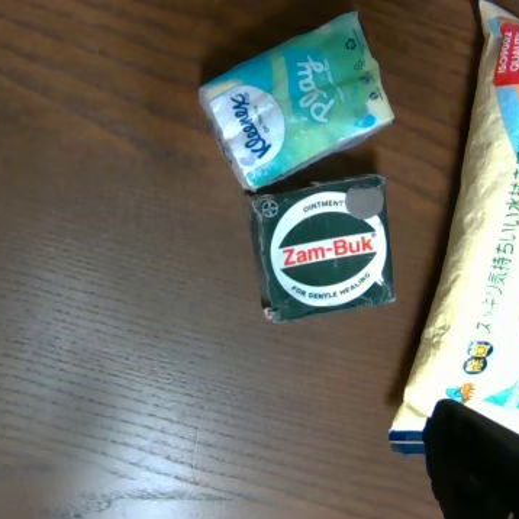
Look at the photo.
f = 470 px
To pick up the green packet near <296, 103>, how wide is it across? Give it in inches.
2 in
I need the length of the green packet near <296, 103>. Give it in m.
Around 0.08 m, longest side.
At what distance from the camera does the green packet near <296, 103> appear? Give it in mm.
203 mm, roughly.
